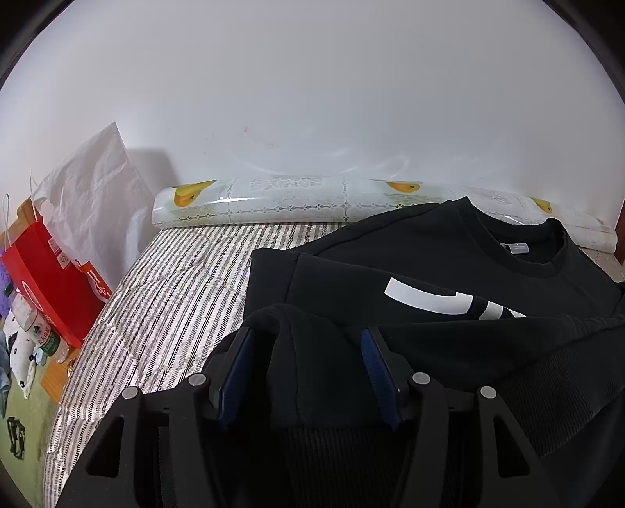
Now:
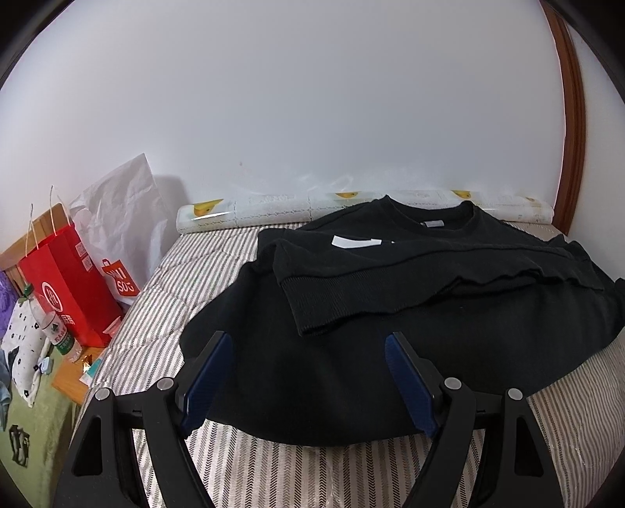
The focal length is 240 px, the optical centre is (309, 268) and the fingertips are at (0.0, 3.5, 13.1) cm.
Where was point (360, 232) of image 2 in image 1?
[424, 251]
